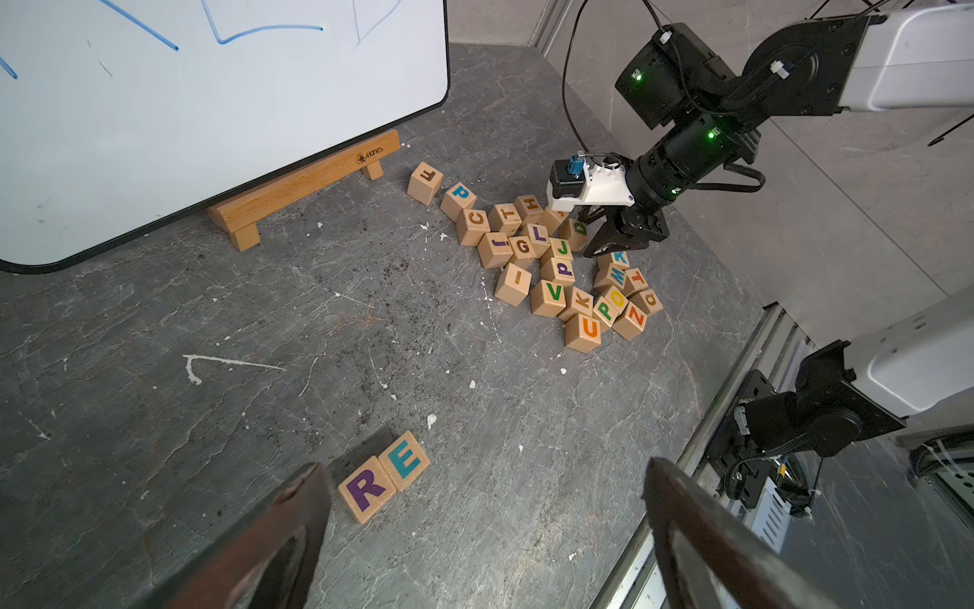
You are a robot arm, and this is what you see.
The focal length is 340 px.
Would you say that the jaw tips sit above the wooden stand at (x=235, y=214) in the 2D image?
No.

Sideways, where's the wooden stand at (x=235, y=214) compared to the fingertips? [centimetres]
It's 19.6 centimetres left.

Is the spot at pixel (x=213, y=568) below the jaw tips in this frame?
Yes.

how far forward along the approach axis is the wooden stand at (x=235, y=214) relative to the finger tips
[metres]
Estimated 0.200 metres.

